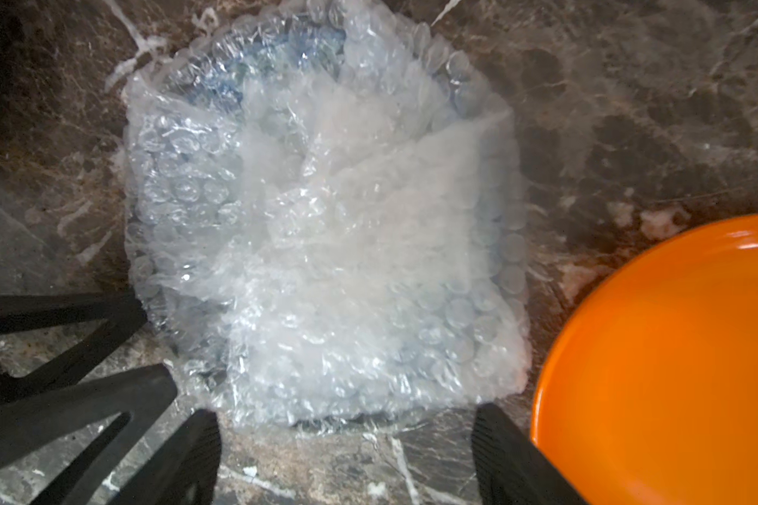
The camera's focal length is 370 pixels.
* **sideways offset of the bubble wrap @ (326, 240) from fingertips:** left: 0.7 cm
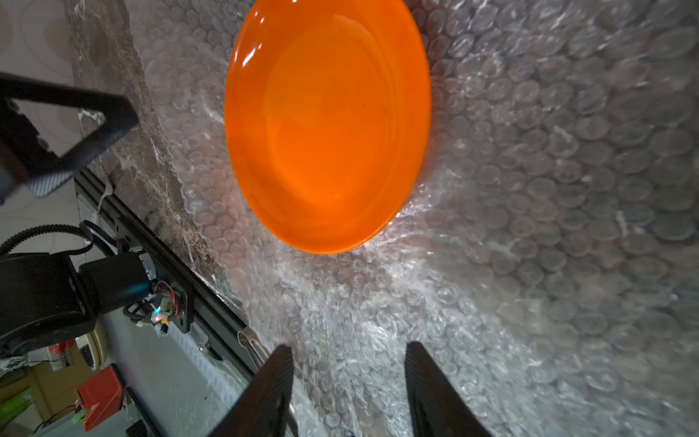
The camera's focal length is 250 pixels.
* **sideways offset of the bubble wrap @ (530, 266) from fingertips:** right: 8.6 cm
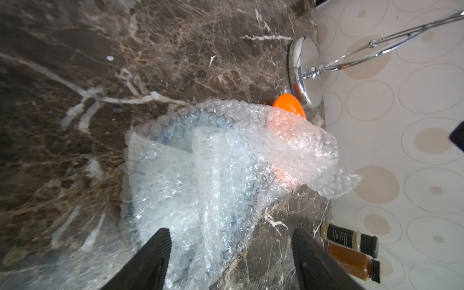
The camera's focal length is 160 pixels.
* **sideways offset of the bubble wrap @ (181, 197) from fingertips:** left: 3.9 cm
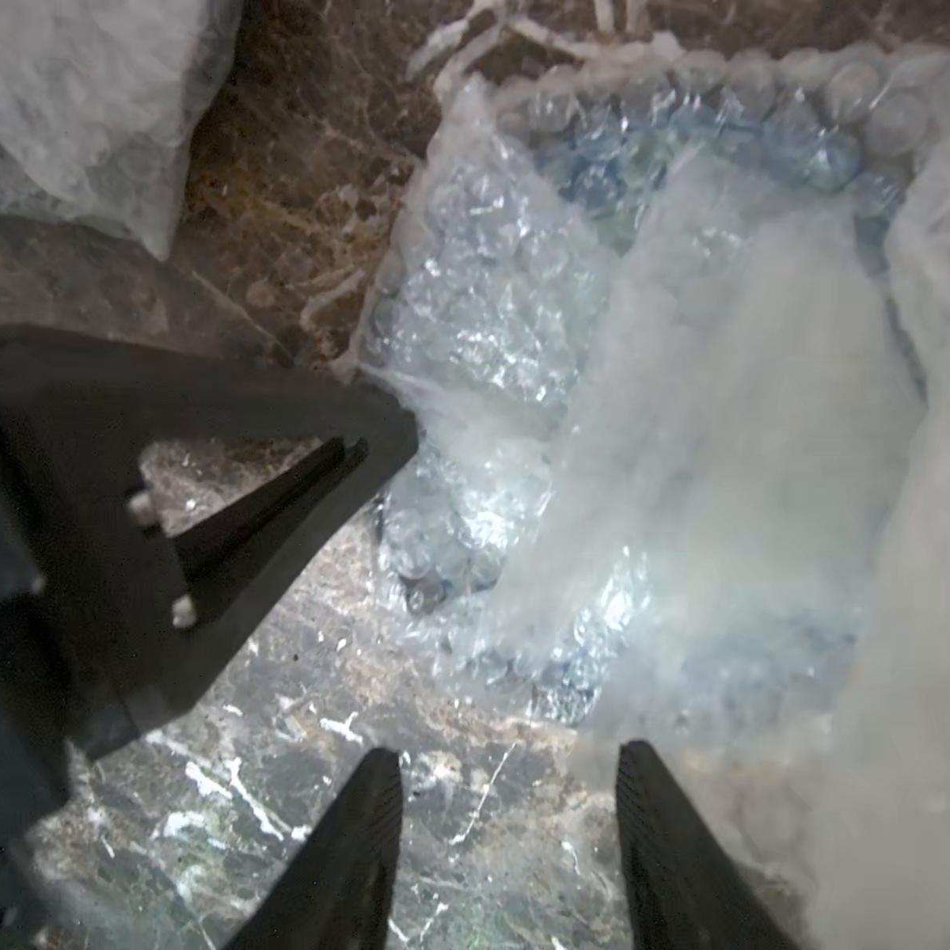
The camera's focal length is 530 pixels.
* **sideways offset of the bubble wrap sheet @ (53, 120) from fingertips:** left: 10.8 cm
